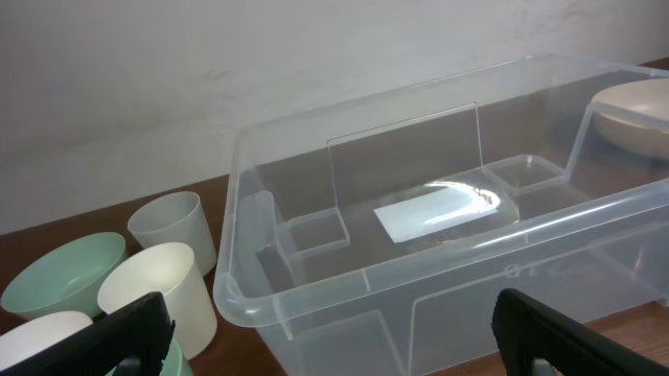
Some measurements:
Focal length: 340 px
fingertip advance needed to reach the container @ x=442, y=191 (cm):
31.3
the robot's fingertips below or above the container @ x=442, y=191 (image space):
below
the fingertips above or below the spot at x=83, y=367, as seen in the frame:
above
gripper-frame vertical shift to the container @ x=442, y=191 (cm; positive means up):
-12.0
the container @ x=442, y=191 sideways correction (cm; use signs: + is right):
13.5
